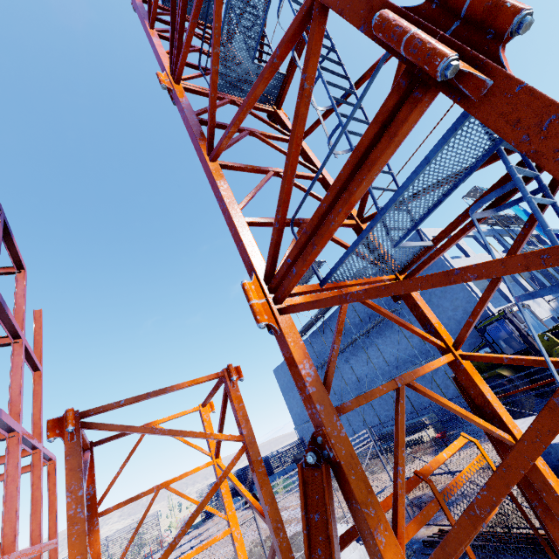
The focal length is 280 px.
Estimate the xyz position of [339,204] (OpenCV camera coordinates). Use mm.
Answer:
(439, -548, 2051)

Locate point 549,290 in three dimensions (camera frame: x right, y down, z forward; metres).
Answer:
(2.21, 0.09, 2.29)

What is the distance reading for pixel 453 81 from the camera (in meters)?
1.29

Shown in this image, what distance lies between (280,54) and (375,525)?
3.91 meters

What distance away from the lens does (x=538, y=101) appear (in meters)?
1.08

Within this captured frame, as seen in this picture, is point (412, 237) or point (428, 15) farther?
point (412, 237)

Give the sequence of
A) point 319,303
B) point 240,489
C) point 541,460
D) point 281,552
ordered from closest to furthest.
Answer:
point 319,303, point 541,460, point 281,552, point 240,489

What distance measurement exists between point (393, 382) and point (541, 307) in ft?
80.8

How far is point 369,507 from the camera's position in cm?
213

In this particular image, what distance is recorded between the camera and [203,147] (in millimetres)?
4273

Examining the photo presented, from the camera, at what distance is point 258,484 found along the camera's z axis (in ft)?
14.0

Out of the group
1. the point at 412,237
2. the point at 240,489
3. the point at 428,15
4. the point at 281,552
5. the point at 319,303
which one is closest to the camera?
the point at 428,15

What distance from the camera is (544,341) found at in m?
11.7

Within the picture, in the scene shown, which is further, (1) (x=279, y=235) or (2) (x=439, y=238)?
(2) (x=439, y=238)

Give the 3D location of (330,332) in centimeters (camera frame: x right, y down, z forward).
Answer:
(529, 547, 2894)

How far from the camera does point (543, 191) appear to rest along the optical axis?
9.01 feet

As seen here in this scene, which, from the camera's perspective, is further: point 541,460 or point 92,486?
point 92,486

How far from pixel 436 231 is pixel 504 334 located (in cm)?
917

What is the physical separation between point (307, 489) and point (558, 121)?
276 cm

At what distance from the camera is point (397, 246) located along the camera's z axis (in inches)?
132

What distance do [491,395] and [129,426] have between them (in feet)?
16.1

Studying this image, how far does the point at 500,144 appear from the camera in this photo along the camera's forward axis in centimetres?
243

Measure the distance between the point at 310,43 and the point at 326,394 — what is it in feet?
9.52
